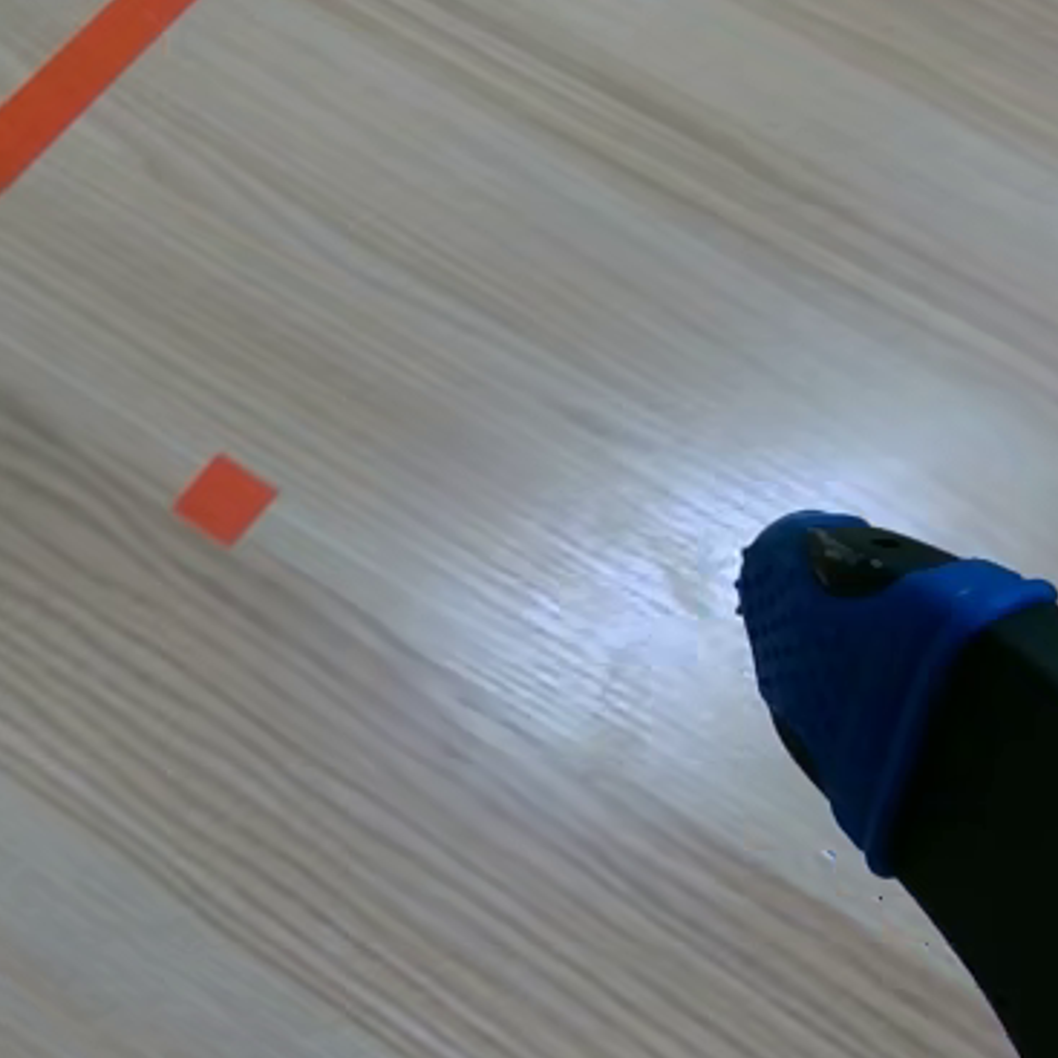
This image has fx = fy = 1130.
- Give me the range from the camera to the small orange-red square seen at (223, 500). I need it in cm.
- 29.8 centimeters
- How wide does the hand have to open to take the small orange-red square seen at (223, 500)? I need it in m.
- 0.021 meters
